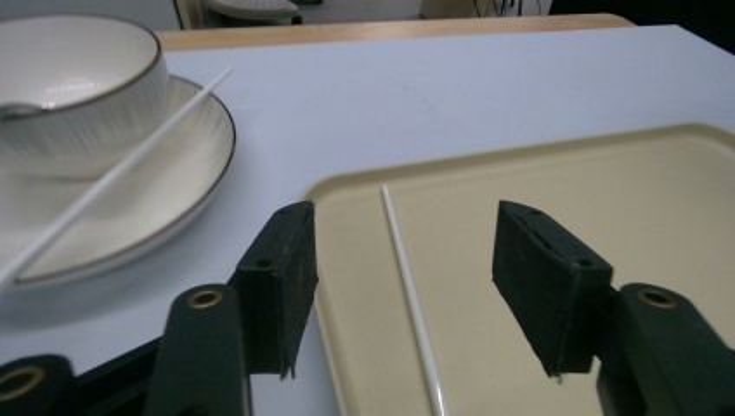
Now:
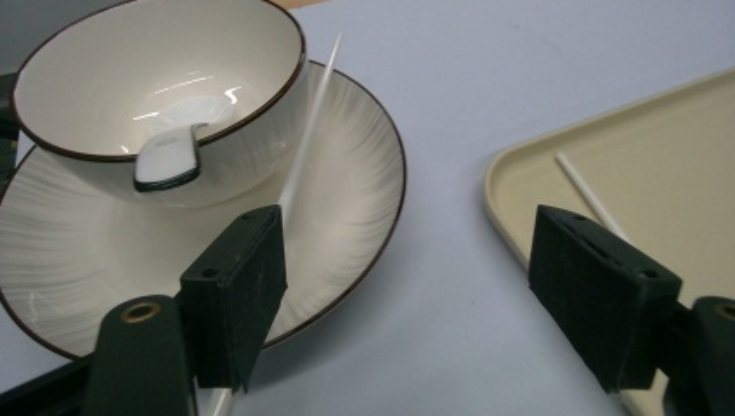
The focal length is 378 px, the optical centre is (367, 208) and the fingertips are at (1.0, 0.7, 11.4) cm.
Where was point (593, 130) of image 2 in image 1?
[422, 172]
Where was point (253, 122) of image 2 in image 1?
[81, 109]
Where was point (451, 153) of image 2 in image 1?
[297, 173]
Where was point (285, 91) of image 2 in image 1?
[124, 86]
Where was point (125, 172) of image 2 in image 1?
out of view
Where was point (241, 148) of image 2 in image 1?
[67, 130]
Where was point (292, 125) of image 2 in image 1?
[127, 122]
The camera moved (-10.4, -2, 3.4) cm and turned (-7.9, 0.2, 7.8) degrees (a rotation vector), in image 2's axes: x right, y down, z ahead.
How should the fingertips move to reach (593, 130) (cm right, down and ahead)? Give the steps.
Same point in image 1: (422, 172)
Lens distortion: small
With the camera's turn undone = (422, 172) rotated by (7.9, -0.2, -7.8) degrees = (413, 111)
Disparity in x = 413 − 593 = -180 px
Pixels from centre = 413 − 367 = 46 px
Depth = (focal length × move right − pixels from centre × move ahead) / disparity = (378 × (-10.4) − 46 × 3.4) / (-180) = (-3931.2 − 156.4) / (-180) = -4087.6 / (-180) = 22.7 cm
Right of the camera = (x − centre x) × depth / focal length = (593 − 367) × 22.7 / 378 = 13.6 cm
Down from the camera = (y − centre y) × depth / focal length = (130 − 208) × 22.7 / 378 = -4.7 cm
Offset = (right, down, depth) − fingertips = (13.6, -4.7, 22.7) − (1.0, 0.7, 11.4) = (12.6, -5.4, 11.3) cm
Would the fingertips close on that exact spot? no
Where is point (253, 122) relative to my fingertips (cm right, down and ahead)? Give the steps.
Same point in image 1: (81, 109)
Lens distortion: small
With the camera's turn undone = (81, 109) rotated by (7.9, -0.2, -7.8) degrees = (53, 93)
Disparity in x = 53 − 253 = -200 px
Pixels from centre = 53 − 367 = -314 px
Depth = (focal length × move right − pixels from centre × move ahead) / disparity = (378 × (-10.4) − (-314) × 3.4) / (-200) = (-3931.2 − (-1067.6)) / (-200) = -2863.6 / (-200) = 14.3 cm
Right of the camera = (x − centre x) × depth / focal length = (253 − 367) × 14.3 / 378 = -4.3 cm
Down from the camera = (y − centre y) × depth / focal length = (122 − 208) × 14.3 / 378 = -3.3 cm
Offset = (right, down, depth) − fingertips = (-4.3, -3.3, 14.3) − (1.0, 0.7, 11.4) = (-5.3, -4.0, 2.9) cm
Would the fingertips close on that exact spot? no
